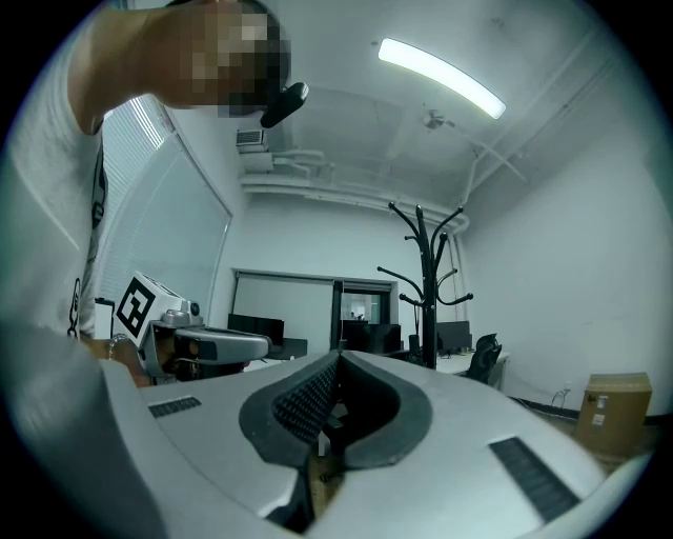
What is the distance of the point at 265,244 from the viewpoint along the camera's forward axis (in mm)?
2039

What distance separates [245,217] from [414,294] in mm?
2725

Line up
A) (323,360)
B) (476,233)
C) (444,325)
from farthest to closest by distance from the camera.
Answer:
(476,233), (444,325), (323,360)

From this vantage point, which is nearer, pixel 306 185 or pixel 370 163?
pixel 306 185

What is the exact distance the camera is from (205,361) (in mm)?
116

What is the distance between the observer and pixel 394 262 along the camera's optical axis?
224.9 cm

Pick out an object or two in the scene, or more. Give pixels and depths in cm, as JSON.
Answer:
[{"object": "coat stand", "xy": [428, 285], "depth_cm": 50.9}]

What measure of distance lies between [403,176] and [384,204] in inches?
35.25

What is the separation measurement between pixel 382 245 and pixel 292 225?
1.327 m

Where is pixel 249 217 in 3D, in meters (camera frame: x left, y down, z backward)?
(1.326, -0.757, -2.107)

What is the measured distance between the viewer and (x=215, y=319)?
1531mm

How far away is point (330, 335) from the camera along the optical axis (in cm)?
202.1

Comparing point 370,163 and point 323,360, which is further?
point 370,163

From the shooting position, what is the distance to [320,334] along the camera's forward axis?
1.974 metres

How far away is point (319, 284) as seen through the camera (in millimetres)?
2122

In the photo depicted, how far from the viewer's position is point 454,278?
236.5cm

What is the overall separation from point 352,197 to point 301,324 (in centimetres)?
184.9

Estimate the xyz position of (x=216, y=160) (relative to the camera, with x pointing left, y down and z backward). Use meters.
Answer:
(1.276, -1.119, -1.206)
